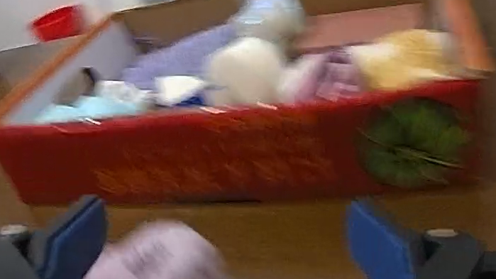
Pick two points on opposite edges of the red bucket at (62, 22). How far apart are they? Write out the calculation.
Real size ≈ 32.3 cm
Edge pixels: (31, 30), (84, 17)
Size in the image = √((84 - 31)² + (30 - 17)²) = 55 px
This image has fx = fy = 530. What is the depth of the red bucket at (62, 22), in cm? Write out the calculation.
Depth = focal length · real size / size in the image = 530 · 32.3 / 55 = 311.3 cm
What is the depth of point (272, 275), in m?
0.256
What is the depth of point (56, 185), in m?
0.353
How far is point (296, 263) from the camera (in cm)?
25.9
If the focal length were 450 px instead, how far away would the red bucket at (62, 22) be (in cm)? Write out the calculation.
Depth = focal length · real size / size in the image = 450 · 32.3 / 55 = 264.3 cm
